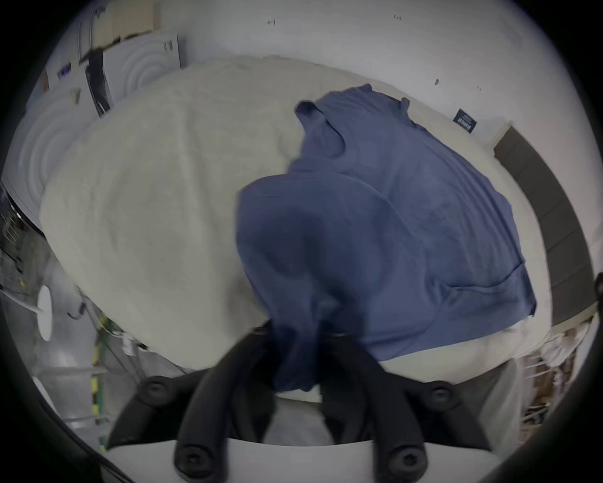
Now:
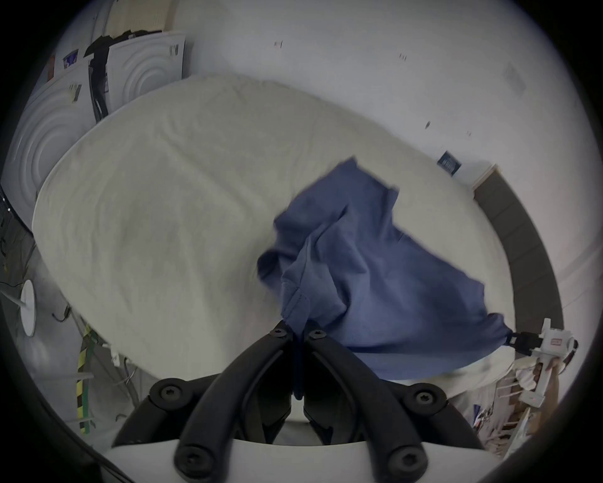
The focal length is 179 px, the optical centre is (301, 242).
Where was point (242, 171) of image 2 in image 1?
[249, 108]
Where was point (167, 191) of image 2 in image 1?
[172, 131]
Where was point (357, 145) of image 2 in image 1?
hidden
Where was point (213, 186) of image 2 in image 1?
[219, 120]
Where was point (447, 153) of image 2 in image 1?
[460, 111]
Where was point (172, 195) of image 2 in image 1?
[177, 133]
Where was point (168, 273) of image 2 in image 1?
[163, 192]
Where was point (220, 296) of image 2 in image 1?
[220, 203]
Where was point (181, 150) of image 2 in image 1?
[187, 105]
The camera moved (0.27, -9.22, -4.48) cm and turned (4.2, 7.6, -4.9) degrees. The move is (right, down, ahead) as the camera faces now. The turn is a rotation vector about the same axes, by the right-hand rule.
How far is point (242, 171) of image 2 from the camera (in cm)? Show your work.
Match in image 1: (249, 108)
Lens distortion: too large to triangulate
Estimated depth: about 28.5 cm
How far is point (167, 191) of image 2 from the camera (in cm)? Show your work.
Match in image 1: (172, 131)
Lens distortion: too large to triangulate
Estimated depth: about 22.3 cm
